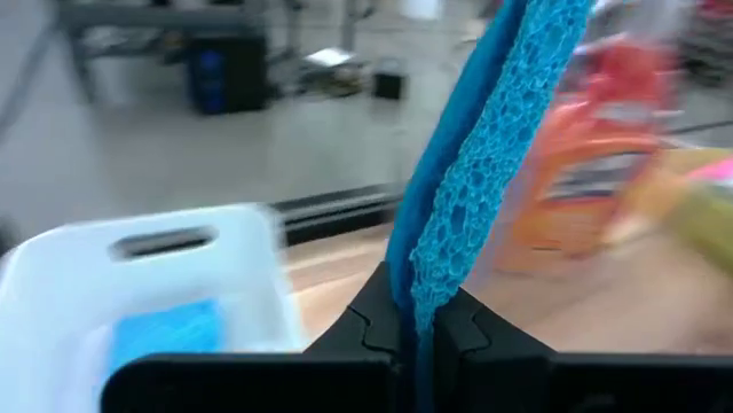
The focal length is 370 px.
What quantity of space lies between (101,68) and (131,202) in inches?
66.51

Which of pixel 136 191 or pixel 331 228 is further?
pixel 136 191

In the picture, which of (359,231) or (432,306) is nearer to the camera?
(432,306)

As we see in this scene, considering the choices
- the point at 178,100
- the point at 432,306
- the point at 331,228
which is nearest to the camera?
the point at 432,306

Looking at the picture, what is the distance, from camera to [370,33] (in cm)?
383.0

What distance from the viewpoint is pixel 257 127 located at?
234.3cm

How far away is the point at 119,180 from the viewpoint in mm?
1702

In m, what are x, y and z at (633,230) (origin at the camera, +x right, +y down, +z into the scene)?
(0.323, 0.025, 0.449)

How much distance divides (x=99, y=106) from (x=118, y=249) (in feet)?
8.403

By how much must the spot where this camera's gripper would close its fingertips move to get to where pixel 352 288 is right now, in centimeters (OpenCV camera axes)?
(-2.5, 4.7, 20.0)

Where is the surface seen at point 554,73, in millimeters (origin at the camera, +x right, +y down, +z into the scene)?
(38, -28, 75)

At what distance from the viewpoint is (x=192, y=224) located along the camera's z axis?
236mm

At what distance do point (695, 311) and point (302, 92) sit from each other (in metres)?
2.927

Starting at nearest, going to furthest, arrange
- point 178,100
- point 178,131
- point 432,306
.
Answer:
point 432,306 < point 178,131 < point 178,100

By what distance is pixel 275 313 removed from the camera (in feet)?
0.802

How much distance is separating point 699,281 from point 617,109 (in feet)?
0.836

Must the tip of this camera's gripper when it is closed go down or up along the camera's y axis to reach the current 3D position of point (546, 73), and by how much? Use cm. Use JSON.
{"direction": "up", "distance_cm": 4.7}

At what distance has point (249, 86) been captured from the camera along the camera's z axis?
2335 millimetres

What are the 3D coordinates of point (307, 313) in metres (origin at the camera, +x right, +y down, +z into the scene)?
(-0.048, 0.079, 0.283)

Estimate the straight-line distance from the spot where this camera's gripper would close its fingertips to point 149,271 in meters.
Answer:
0.200

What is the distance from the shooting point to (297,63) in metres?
3.106

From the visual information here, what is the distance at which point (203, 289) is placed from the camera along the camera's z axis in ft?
0.845

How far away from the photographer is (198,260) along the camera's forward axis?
0.247 meters

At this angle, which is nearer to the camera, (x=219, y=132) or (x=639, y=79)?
(x=639, y=79)

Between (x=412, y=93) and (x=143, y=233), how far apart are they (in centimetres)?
337.1

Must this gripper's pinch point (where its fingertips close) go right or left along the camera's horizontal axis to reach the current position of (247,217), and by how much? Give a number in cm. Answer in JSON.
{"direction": "left", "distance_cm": 9.1}

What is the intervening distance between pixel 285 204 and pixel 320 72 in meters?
1.648
